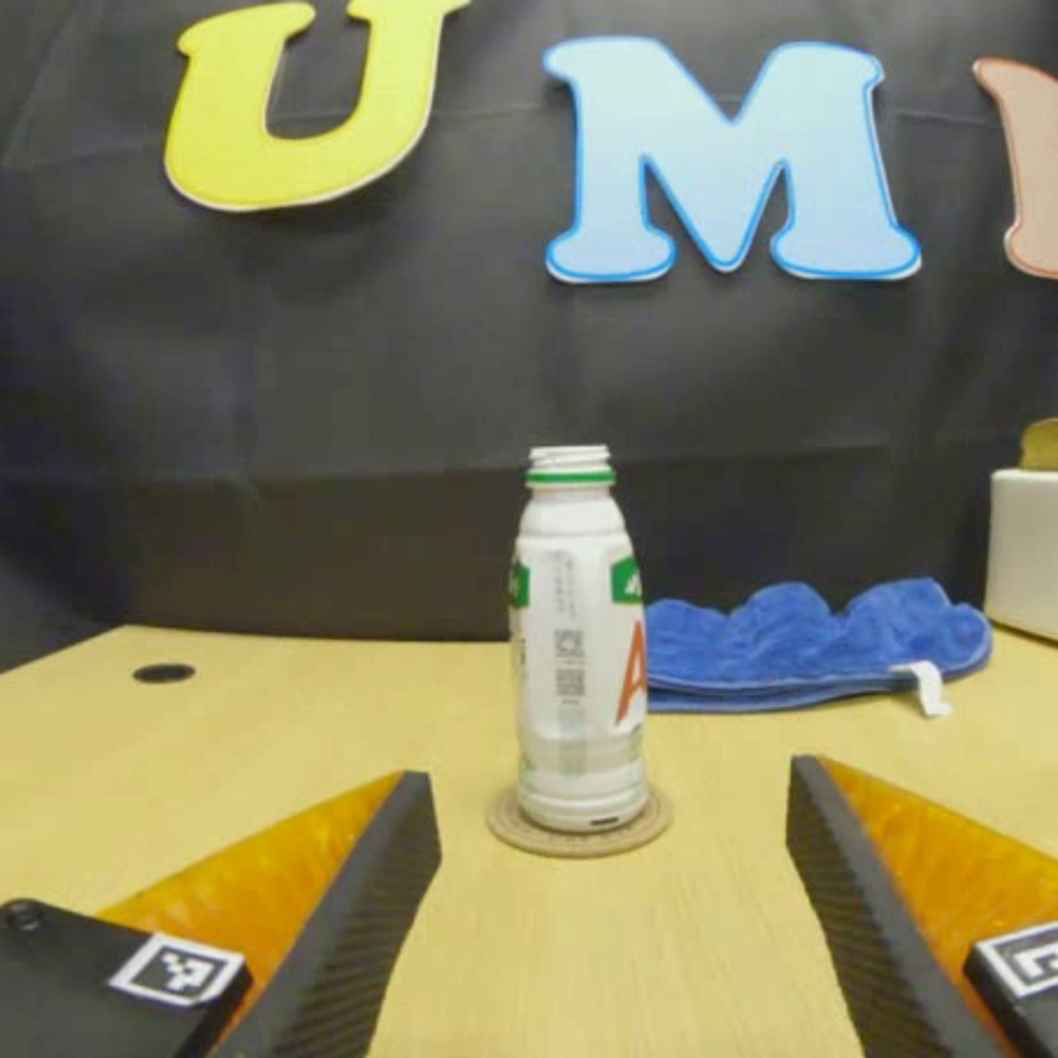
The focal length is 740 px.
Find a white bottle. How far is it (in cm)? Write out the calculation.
Pixel: (577, 587)
Endpoints: (512, 641), (643, 636)
Apparent size = sqrt((643 - 512)^2 + (641 - 636)^2) = 131 px
Real size ≈ 5.7 cm
Depth = focal length * real size / apparent size = 740 * 5.7 / 131 = 32.2 cm
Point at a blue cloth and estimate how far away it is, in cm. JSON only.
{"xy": [773, 656], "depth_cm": 49.0}
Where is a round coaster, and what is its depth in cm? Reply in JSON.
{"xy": [515, 824], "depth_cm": 32.2}
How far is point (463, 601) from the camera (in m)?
0.66
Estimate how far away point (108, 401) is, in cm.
66.1
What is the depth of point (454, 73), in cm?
68.0
